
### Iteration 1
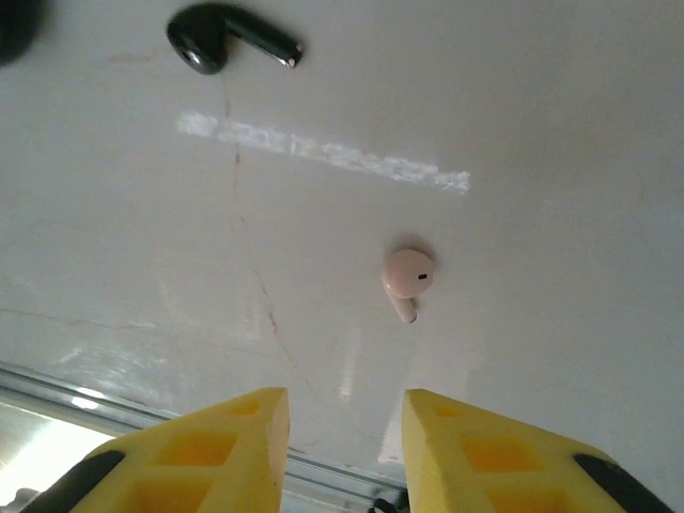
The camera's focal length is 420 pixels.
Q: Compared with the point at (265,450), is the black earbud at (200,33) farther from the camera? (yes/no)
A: yes

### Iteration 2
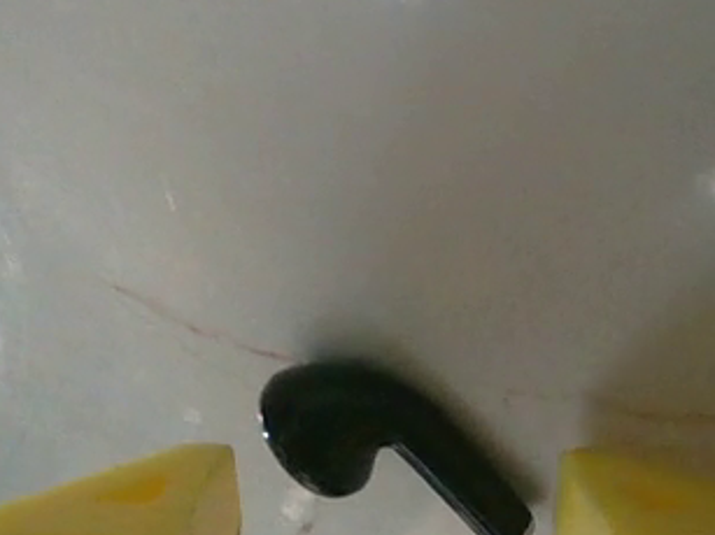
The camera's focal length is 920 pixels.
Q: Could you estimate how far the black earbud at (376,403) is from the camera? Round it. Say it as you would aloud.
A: ten centimetres
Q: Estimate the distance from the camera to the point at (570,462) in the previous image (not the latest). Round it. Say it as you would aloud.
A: six centimetres
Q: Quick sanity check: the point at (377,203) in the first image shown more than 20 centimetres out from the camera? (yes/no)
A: no
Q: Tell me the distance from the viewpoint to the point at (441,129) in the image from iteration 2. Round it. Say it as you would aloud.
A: eight centimetres
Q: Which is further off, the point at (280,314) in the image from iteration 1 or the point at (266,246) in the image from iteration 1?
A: the point at (280,314) in the image from iteration 1
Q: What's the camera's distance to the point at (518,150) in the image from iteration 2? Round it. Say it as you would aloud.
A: eight centimetres
